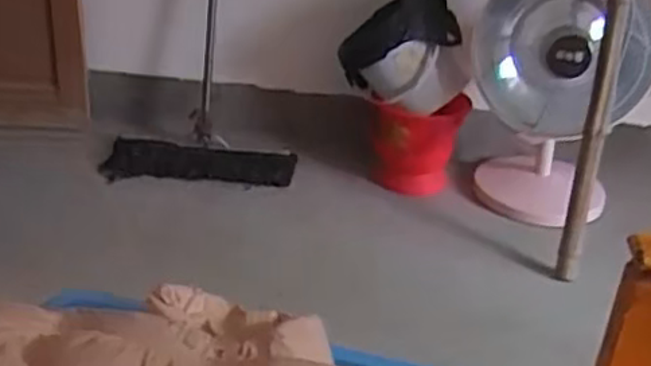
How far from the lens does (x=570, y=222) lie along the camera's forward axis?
1683 mm

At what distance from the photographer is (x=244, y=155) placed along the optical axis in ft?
7.027

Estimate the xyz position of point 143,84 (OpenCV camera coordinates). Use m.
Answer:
(-0.498, -0.269, 2.235)

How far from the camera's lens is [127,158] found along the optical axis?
7.084 ft

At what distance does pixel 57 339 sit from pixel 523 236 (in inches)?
53.34

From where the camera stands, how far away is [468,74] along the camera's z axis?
1965mm

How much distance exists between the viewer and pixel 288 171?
212.3cm

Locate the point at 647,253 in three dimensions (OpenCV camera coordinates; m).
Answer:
(0.208, 0.046, 0.534)

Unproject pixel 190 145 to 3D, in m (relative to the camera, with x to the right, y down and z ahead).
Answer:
(-0.366, -0.099, 2.209)

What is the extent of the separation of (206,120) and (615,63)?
1.077m

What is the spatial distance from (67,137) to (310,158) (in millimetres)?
637

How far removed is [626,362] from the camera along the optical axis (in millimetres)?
570

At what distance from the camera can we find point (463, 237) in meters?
1.966

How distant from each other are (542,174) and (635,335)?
1.541 m

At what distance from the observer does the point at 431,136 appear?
6.645ft

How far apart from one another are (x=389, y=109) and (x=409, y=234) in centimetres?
31.1

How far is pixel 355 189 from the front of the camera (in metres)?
2.135
